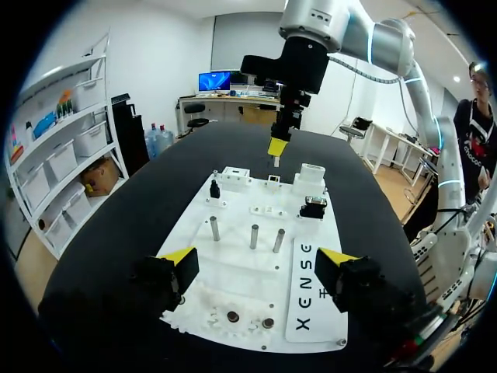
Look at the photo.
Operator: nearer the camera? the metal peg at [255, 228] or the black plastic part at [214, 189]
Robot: The metal peg.
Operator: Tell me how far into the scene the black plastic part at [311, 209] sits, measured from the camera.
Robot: 24.1 cm.
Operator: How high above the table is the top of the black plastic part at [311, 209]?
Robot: 4.1 cm.
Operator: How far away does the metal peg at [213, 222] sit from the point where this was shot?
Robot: 18.9 cm.
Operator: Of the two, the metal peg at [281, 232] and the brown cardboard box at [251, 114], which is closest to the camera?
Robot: The metal peg.
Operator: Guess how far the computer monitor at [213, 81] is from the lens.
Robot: 242.3 cm.
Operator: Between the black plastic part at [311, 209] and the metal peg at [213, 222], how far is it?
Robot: 14.6 cm.
